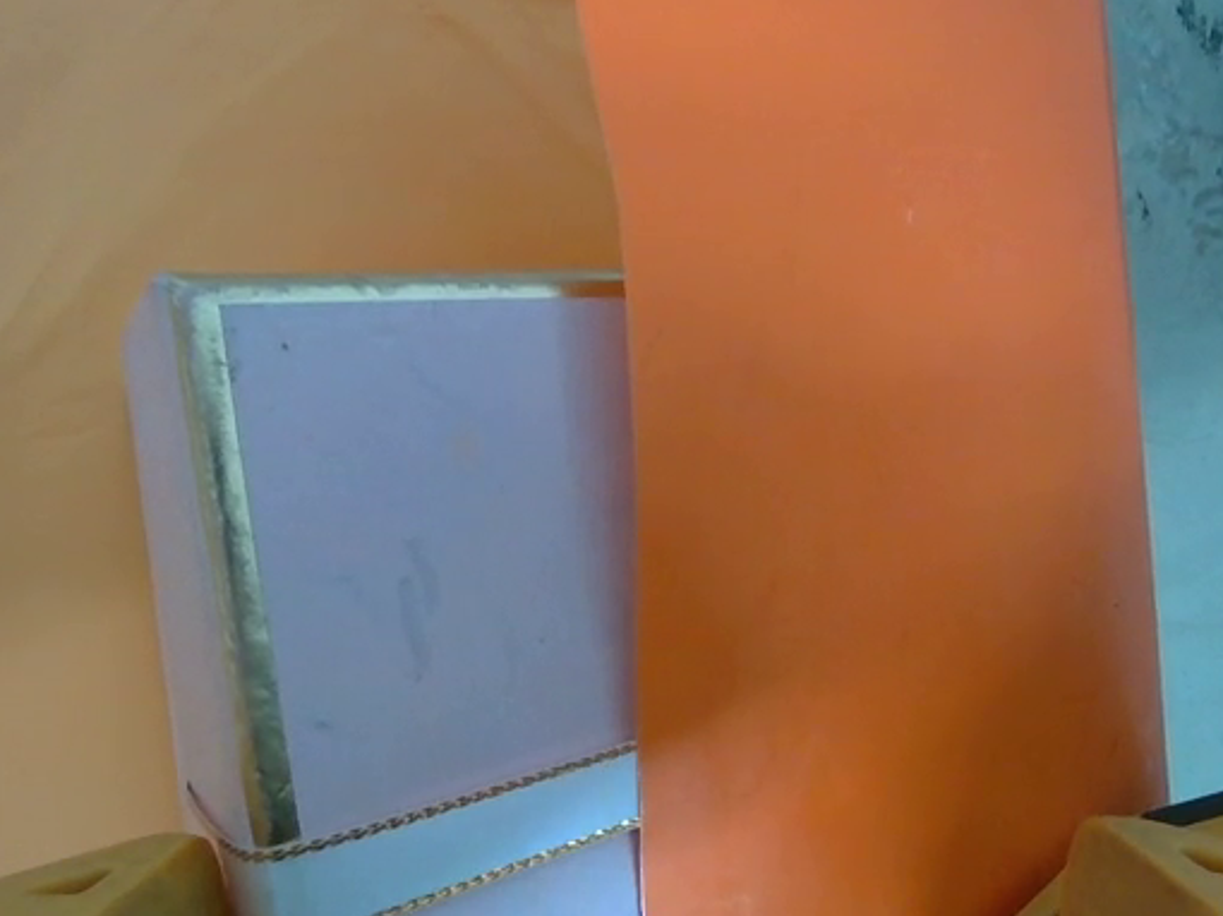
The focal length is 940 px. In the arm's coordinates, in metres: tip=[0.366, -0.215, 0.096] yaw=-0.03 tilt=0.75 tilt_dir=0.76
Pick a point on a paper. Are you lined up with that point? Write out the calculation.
Paper: at (878, 557)
Spot straight below the gripper: (592, 845)
Offset right in the picture ≈ 0.043 m
Offset up in the picture ≈ 0.032 m
Picture right, in the arm's axes = (cos(yaw), sin(yaw)) = (cos(-0.03), sin(-0.03)) = (1.000, -0.030)
Picture up, in the arm's axes = (-sin(yaw), cos(yaw)) = (0.030, 1.000)
Move = offset right * picture right + offset up * picture up = 0.043 * (1.000, -0.030) + 0.032 * (0.030, 1.000) = (0.044, 0.031) m
New position = tip + move = (0.366, -0.215) + (0.044, 0.031) = (0.410, -0.184) m
Distance to move = sqrt(0.044^2 + 0.031^2) = 0.054 m
Lined up (within 0.02 m)? 0.054 >= 0.02, so no
